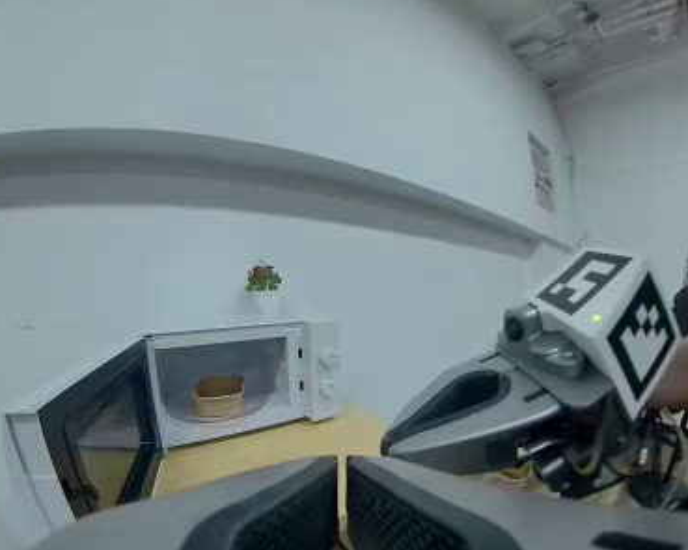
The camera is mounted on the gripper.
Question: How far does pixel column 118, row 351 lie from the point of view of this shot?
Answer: 316 millimetres

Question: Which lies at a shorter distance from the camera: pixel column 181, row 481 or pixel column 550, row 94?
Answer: Pixel column 181, row 481

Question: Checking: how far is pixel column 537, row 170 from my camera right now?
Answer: 1841 millimetres

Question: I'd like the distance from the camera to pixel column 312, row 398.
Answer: 611 millimetres

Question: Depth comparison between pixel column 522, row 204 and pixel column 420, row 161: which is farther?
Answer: Pixel column 522, row 204

